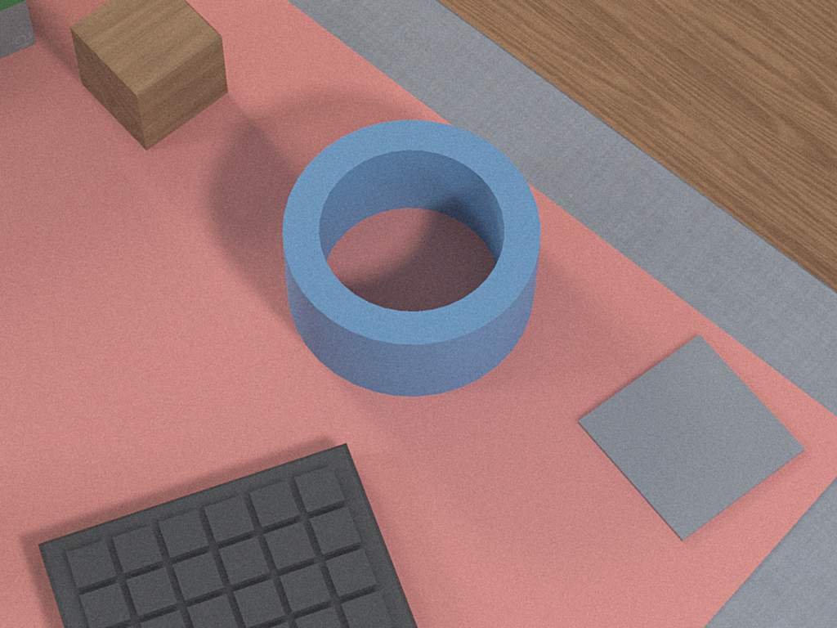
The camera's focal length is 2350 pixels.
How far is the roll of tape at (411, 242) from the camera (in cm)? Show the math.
True span ≈ 11.5 cm
Edge pixels: (411, 120), (411, 396)
Span in pixels = 396 - 120 = 276 px
Depth = focal length * true span / span in pixels = 2350 * 11.5 / 276 = 97.9 cm
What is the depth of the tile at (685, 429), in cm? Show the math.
True span ≈ 6.6 cm
Edge pixels: (639, 377), (743, 495)
Span in pixels = sqrt((743 - 639)^2 + (495 - 377)^2) = 157 px
Depth = focal length * true span / span in pixels = 2350 * 6.6 / 157 = 98.8 cm
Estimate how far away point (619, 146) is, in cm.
103.7
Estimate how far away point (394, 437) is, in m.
0.970
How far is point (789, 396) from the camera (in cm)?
98.1
